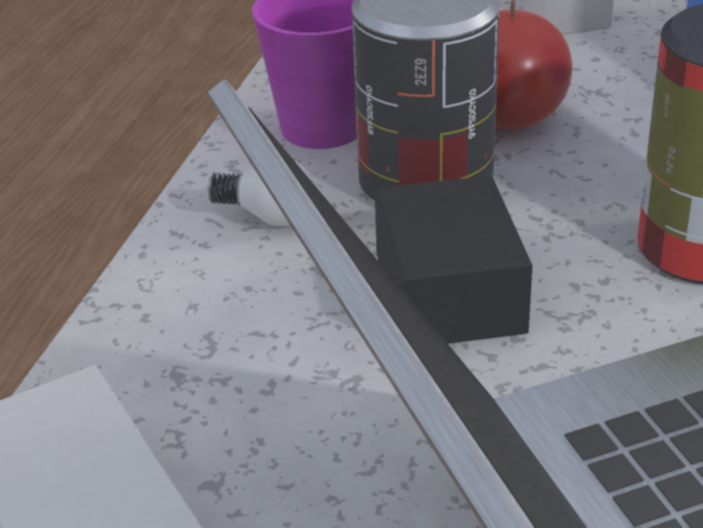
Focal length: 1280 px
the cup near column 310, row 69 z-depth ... 70.1 cm
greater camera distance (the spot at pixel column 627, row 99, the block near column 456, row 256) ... the spot at pixel column 627, row 99
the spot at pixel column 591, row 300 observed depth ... 61.6 cm
